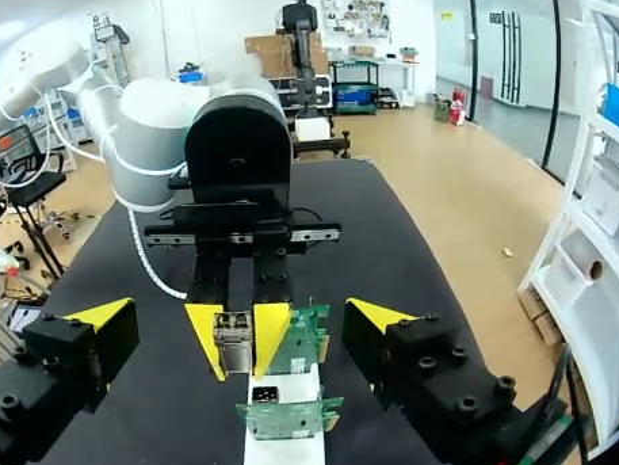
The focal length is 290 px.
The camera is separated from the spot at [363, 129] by 314.2 cm.
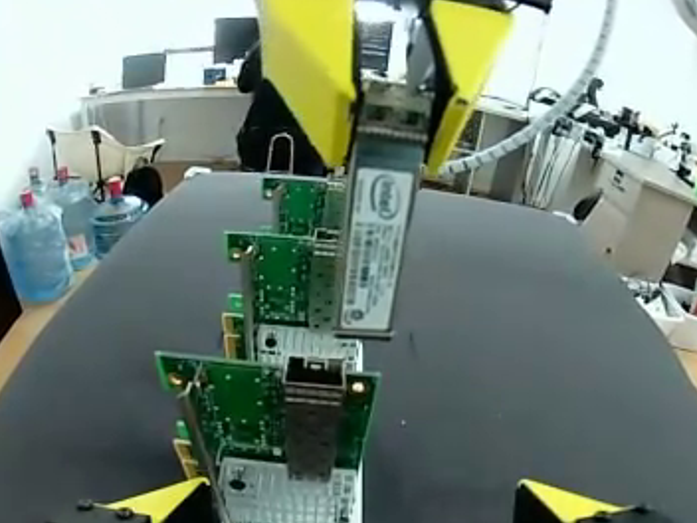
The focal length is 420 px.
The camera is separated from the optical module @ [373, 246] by 8.6 cm.
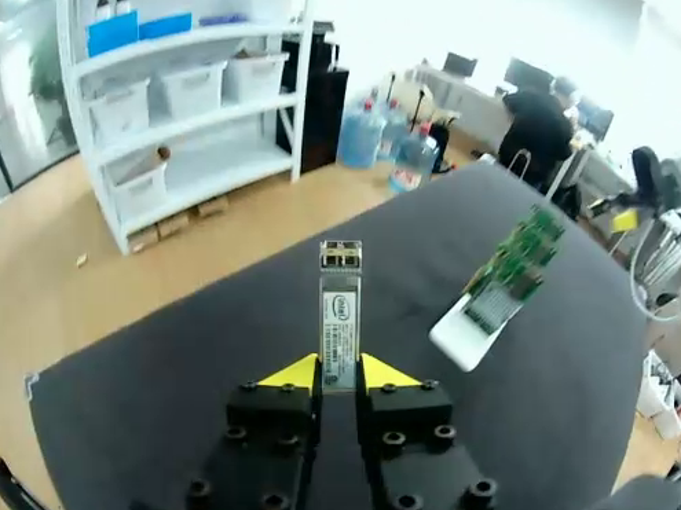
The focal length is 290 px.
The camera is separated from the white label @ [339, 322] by 11.2 cm.
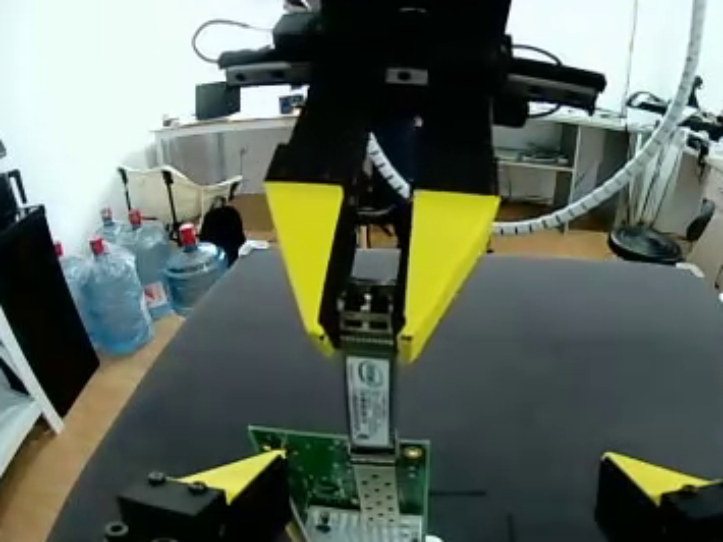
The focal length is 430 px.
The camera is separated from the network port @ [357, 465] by 14.1 cm.
